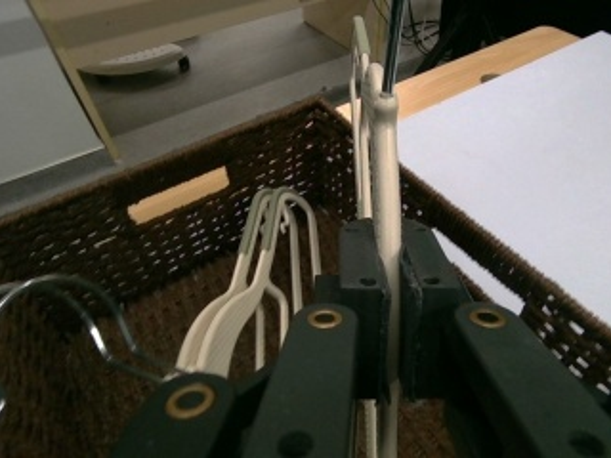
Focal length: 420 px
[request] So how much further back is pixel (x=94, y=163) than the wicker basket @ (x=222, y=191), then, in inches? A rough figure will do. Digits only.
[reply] 42
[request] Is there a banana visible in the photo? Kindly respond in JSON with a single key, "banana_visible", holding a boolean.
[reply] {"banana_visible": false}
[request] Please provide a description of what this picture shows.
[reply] A dark gripper holds a pale hanger over a dark brown woven basket that contains other hangers, with a white surface to the right.
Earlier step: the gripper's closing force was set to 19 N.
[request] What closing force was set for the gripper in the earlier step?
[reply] 19 N
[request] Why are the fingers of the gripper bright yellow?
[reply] The gripper's fingers are not bright yellow; they are black or very dark.
